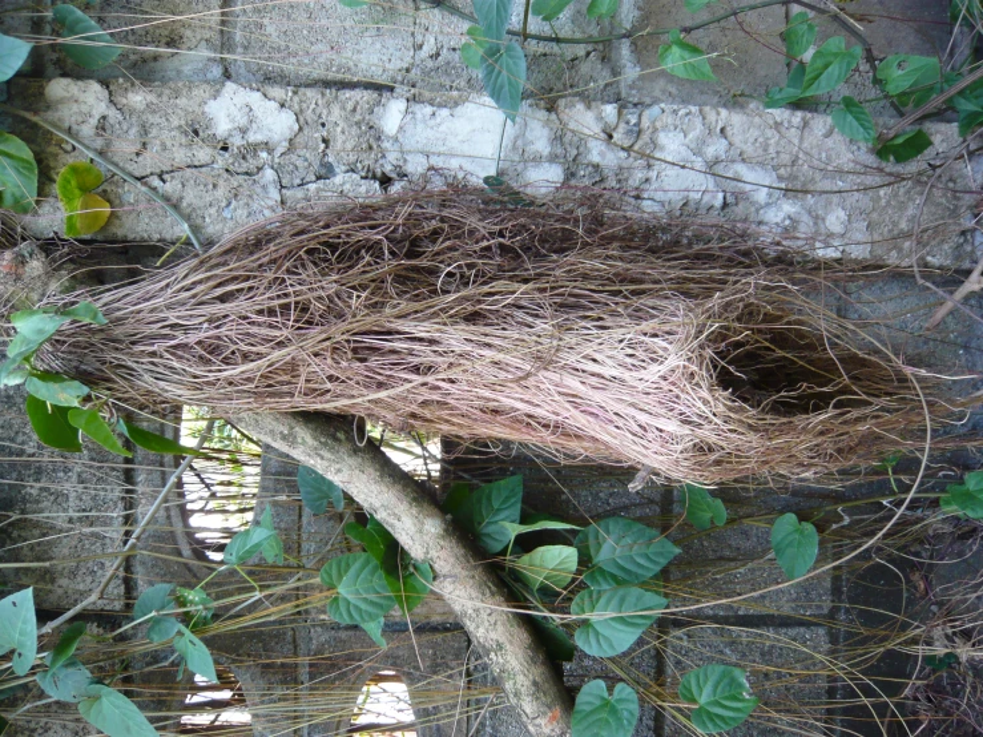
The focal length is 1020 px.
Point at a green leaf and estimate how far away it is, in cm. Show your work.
Pixel: (627, 548)
Edge pixels: (577, 536), (671, 559)
Apparent size = √((671 - 577)² + (559 - 536)²) = 97 px
Physical size ≈ 9.6 cm
Depth = focal length · physical size / apparent size = 1020 · 9.6 / 97 = 100.9 cm
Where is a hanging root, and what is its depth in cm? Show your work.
Pixel: (512, 338)
Edge pixels: (60, 298), (911, 378)
Apparent size = √((911 - 60)² + (378 - 298)²) = 855 px
Physical size ≈ 77.9 cm
Depth = focal length · physical size / apparent size = 1020 · 77.9 / 855 = 92.9 cm
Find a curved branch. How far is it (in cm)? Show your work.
Pixel: (432, 548)
Edge pixels: (297, 413), (568, 732)
Apparent size = √((568 - 297)² + (732 - 413)²) = 419 px
Physical size ≈ 41.4 cm
Depth = focal length · physical size / apparent size = 1020 · 41.4 / 419 = 100.8 cm
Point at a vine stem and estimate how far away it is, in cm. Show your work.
Pixel: (133, 538)
Edge pixels: (45, 633), (213, 421)
Apparent size = √((213 - 45)² + (633 - 421)²) = 270 px
Physical size ≈ 28.2 cm
Depth = focal length · physical size / apparent size = 1020 · 28.2 / 270 = 106.5 cm
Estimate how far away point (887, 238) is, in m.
1.086
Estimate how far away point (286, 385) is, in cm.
93.2
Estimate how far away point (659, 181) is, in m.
1.069
